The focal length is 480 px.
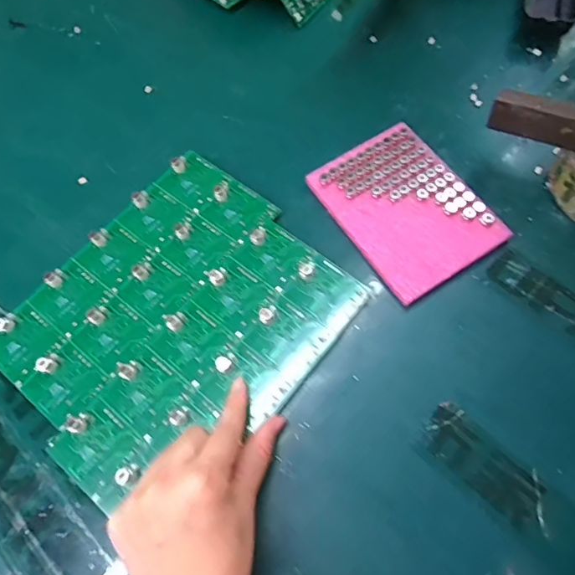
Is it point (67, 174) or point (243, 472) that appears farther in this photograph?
point (67, 174)

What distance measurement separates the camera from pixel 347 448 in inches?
12.63

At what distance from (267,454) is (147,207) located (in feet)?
0.745

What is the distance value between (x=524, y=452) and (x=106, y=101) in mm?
476

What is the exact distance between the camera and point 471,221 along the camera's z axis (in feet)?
1.202

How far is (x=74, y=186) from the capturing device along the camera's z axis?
440mm

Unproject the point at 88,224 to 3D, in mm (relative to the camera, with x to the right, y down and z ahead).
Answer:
(-167, -54, 415)

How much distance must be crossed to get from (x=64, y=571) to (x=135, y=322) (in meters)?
0.161

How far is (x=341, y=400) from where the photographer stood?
33.7 cm

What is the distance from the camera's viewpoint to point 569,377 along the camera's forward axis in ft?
1.066

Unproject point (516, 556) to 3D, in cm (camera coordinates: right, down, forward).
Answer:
(14.0, 16.3, 28.7)

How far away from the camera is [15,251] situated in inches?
16.53

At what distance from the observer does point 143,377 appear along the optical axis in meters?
0.350

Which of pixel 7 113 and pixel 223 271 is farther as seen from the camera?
pixel 7 113

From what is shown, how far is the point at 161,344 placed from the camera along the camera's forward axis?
0.359 meters

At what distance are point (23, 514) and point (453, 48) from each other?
1.752 ft

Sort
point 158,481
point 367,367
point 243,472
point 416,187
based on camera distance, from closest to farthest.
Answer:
point 158,481 → point 243,472 → point 367,367 → point 416,187

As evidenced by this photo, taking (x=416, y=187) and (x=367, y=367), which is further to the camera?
(x=416, y=187)

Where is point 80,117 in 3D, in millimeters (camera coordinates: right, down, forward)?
(-200, -166, 473)

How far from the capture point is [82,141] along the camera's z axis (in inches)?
18.11

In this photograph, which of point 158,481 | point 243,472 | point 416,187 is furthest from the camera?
point 416,187

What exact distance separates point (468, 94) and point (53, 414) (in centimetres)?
44.0
